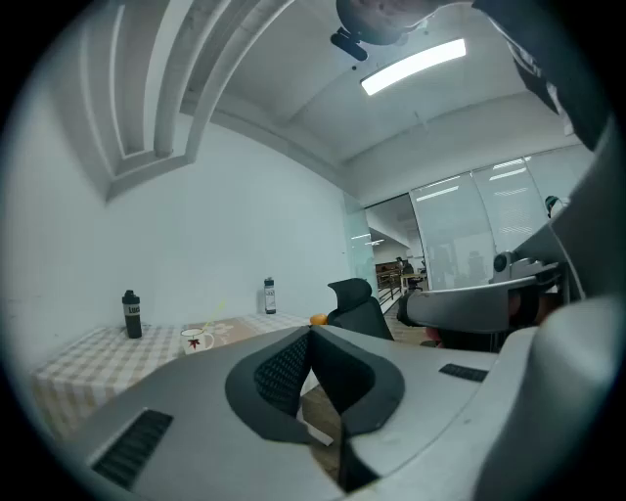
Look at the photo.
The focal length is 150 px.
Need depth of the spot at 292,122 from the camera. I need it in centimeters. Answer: 192.9 cm
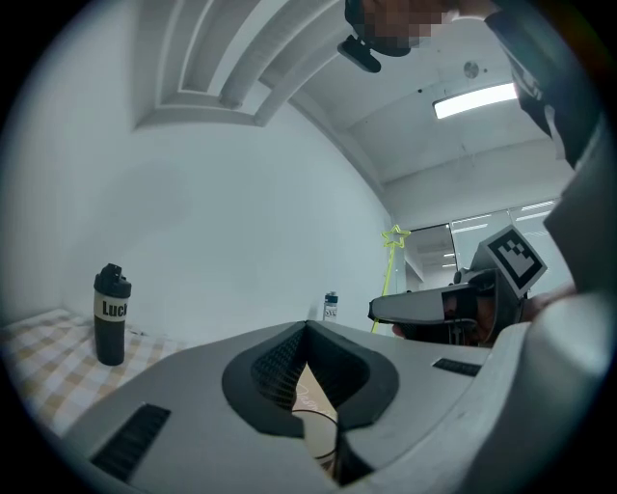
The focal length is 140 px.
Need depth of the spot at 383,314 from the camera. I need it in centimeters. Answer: 13.6 cm
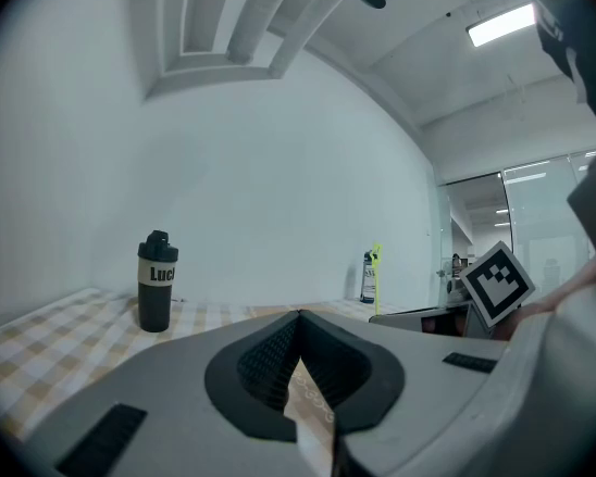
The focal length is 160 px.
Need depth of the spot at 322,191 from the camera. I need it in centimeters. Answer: 75.9 cm
